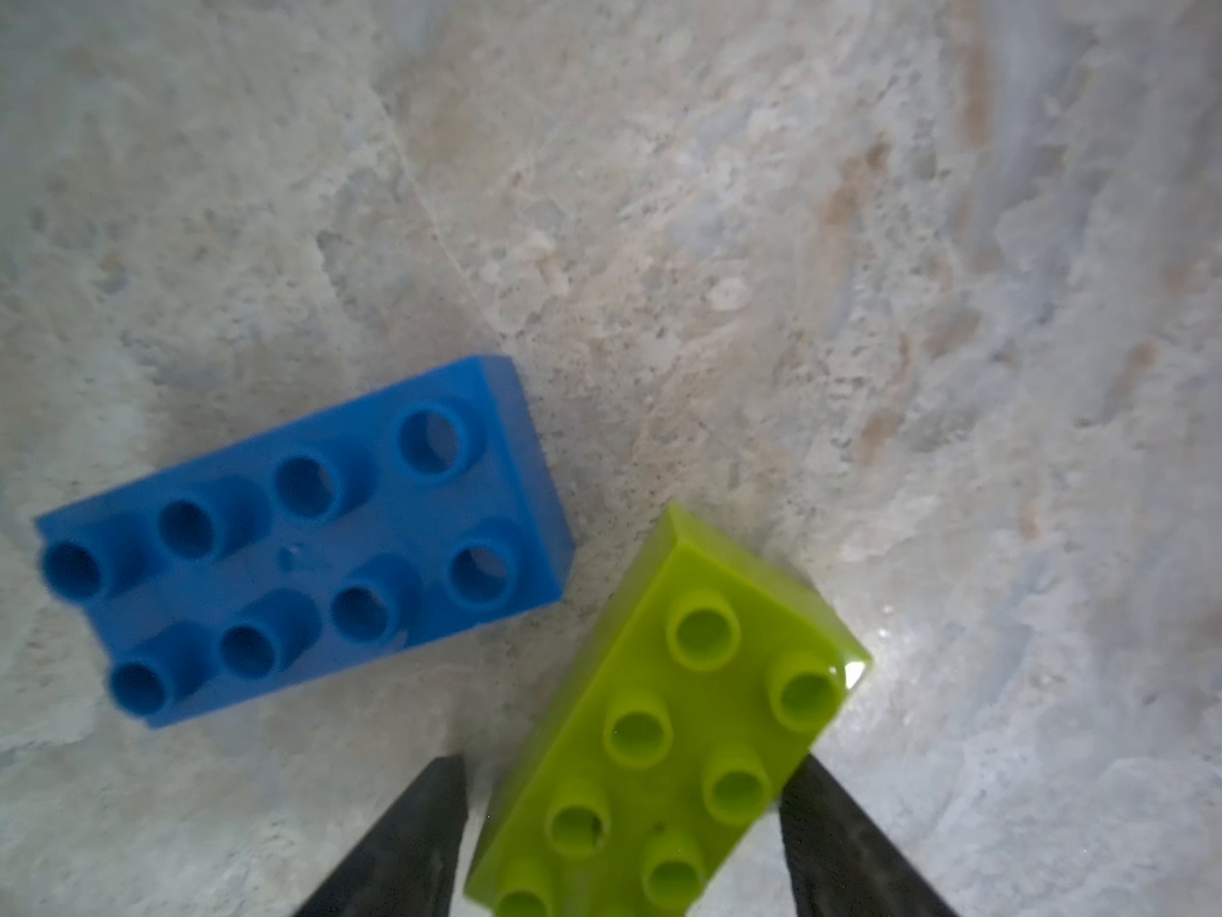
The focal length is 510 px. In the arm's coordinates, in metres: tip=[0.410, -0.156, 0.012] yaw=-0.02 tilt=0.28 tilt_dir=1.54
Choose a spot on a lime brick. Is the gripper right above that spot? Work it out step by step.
Lime brick: at (666, 730)
Going straight down, the gripper lands at: (625, 770)
Error right in the picture ≈ 0.005 m
Error up in the picture ≈ 0.025 m
Picture right, in the arm's axes = (cos(yaw), sin(yaw)) = (cos(-0.02), sin(-0.02)) = (1.000, -0.020)
Picture up, in the arm's axes = (-sin(yaw), cos(yaw)) = (0.020, 1.000)
Move = error right × picture right + error up × picture up = 0.005 × (1.000, -0.020) + 0.025 × (0.020, 1.000) = (0.005, 0.025) m
Target = tip + move = (0.410, -0.156) + (0.005, 0.025) = (0.415, -0.131) m
Length of the move = √(0.005² + 0.025²) = 0.025 m
Lined up (within 0.02 m)? 0.025 ≥ 0.02, so no
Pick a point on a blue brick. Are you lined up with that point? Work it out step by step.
Blue brick: at (309, 539)
Going straight down, the gripper lands at: (625, 770)
Error right in the picture ≈ -0.039 m
Error up in the picture ≈ 0.048 m
Picture right, in the arm's axes = (cos(yaw), sin(yaw)) = (cos(-0.02), sin(-0.02)) = (1.000, -0.020)
Picture up, in the arm's axes = (-sin(yaw), cos(yaw)) = (0.020, 1.000)
Move = error right × picture right + error up × picture up = -0.039 × (1.000, -0.020) + 0.048 × (0.020, 1.000) = (-0.038, 0.049) m
Target = tip + move = (0.410, -0.156) + (-0.038, 0.049) = (0.372, -0.107) m
Length of the move = √((-0.038)² + 0.049²) = 0.062 m
Lined up (within 0.02 m)? 0.062 ≥ 0.02, so no
